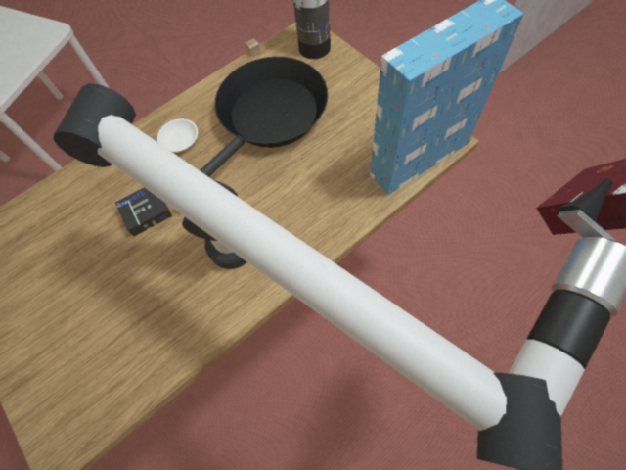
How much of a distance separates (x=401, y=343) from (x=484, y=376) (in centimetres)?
7.6

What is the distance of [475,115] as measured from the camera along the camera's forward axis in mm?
755

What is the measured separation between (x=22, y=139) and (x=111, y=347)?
3.707 ft

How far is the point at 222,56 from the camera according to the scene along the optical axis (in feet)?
6.627

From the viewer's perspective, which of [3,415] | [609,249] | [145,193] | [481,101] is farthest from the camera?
[3,415]

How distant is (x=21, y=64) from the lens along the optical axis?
1.409m

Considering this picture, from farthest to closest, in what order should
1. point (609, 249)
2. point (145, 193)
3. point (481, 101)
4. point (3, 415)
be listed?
point (3, 415) > point (145, 193) > point (481, 101) > point (609, 249)

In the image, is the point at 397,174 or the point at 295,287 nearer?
the point at 295,287

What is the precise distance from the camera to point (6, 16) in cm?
152.8

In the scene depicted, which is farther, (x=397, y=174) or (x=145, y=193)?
(x=145, y=193)

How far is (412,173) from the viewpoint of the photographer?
0.791 m

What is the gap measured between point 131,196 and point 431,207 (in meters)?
1.119

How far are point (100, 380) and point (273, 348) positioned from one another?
2.472ft

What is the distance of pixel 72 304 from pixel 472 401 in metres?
0.692

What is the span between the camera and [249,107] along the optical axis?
3.020ft

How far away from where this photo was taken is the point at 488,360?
133.3cm

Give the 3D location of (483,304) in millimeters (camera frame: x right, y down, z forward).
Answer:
(578, 234, 1413)

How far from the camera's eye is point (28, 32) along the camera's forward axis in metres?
1.478

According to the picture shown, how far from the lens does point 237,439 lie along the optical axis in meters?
1.283

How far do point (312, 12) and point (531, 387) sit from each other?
807 millimetres

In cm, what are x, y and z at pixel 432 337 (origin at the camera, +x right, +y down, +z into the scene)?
(10.9, 9.3, 38.0)

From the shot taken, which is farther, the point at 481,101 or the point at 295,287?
the point at 481,101

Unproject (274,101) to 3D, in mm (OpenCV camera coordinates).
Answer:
(-86, -296, 923)
